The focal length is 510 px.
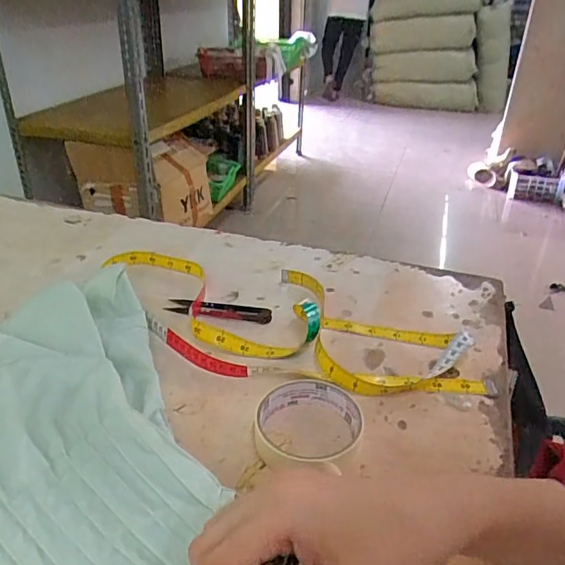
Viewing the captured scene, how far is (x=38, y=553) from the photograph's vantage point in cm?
31.1

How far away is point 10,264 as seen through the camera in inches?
25.26

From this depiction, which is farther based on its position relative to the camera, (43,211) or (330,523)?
(43,211)

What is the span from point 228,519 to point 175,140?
5.712ft

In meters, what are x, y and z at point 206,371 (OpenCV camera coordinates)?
(-0.071, 0.083, 0.472)

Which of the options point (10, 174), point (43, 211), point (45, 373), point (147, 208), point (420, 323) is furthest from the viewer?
point (10, 174)

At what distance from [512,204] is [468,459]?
2489 millimetres

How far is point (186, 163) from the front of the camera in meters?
1.890

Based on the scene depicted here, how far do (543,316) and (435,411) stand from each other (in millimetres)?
1739

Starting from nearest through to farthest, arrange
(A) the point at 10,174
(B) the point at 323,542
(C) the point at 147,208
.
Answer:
(B) the point at 323,542 → (C) the point at 147,208 → (A) the point at 10,174

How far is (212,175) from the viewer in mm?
2208

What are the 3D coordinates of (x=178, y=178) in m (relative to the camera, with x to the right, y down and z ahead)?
(-0.373, -0.373, 1.826)

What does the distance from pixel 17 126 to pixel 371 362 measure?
156.4cm

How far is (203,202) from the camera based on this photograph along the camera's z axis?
1.976 meters

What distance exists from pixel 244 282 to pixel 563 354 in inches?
71.36

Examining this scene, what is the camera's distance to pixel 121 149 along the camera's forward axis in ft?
5.137

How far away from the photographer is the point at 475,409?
1.444 feet

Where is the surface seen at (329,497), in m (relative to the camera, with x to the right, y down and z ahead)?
(0.020, 0.093, 0.221)

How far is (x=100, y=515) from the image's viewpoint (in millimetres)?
327

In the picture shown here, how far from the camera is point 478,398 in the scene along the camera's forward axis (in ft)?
1.479

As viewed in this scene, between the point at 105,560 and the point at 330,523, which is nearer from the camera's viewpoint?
the point at 330,523

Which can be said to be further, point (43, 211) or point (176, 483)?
point (43, 211)

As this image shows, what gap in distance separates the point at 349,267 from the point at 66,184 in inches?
57.08
